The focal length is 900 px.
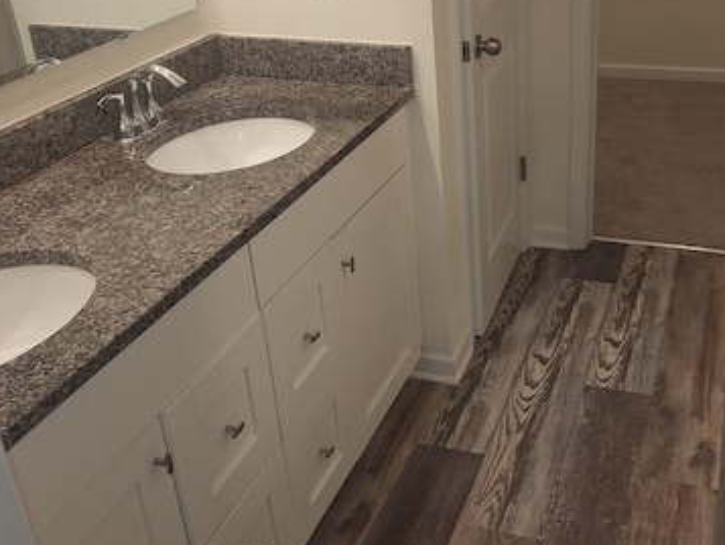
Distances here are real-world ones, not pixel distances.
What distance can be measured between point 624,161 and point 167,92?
7.82ft

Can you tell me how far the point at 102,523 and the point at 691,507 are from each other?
134 cm

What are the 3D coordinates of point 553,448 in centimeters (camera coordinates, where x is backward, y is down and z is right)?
(-226, 45, 49)

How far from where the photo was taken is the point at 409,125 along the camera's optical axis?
2.23 m

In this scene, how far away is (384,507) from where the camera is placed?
2141 millimetres

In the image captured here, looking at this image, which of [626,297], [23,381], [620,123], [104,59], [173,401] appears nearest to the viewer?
[23,381]

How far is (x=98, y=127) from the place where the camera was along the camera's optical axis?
1991mm

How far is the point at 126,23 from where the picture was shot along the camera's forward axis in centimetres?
206

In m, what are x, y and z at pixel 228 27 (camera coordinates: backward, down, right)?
(-2.29, -0.62, -0.33)

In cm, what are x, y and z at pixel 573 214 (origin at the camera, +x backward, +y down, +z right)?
(-315, -21, 76)

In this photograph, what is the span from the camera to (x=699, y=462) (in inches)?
84.7

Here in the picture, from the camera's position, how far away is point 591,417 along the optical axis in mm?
2345

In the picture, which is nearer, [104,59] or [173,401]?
[173,401]

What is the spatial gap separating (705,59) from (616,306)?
2.51 meters

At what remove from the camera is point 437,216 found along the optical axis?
2.34m

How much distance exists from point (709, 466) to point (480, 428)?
0.59m

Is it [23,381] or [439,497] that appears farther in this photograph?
[439,497]

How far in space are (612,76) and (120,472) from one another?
4.25 m

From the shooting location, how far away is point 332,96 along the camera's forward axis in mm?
2155

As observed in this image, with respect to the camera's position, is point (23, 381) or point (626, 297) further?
point (626, 297)

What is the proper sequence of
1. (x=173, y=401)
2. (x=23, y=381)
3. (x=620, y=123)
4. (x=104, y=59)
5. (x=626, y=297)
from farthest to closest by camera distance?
(x=620, y=123), (x=626, y=297), (x=104, y=59), (x=173, y=401), (x=23, y=381)

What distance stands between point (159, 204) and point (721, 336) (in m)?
1.76

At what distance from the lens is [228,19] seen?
228 centimetres
